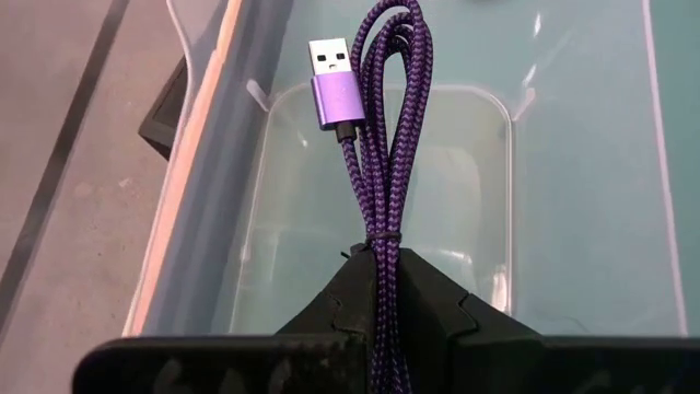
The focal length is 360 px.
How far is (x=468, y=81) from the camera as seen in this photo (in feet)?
0.578

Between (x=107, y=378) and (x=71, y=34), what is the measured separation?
1.811m

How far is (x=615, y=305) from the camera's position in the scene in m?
0.142

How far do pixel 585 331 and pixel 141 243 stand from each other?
1.218m

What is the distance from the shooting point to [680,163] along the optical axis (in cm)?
15.3

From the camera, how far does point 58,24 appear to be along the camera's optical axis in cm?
137.1

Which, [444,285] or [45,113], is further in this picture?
[45,113]

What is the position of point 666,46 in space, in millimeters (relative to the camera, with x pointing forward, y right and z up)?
(167, 150, 73)

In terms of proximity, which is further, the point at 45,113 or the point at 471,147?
the point at 45,113

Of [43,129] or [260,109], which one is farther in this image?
[43,129]

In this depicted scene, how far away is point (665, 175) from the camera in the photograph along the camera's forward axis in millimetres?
153

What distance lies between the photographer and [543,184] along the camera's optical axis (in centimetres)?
15.9

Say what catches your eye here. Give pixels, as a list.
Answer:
- purple braided cable (376, 120)
- clear bin (480, 219)

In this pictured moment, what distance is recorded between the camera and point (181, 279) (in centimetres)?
14.7

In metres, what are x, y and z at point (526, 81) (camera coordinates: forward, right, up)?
(0.172, 0.085, 0.058)

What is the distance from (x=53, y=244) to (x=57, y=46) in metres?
0.780

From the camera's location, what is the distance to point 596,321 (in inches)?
5.57

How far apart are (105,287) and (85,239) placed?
18.0 cm
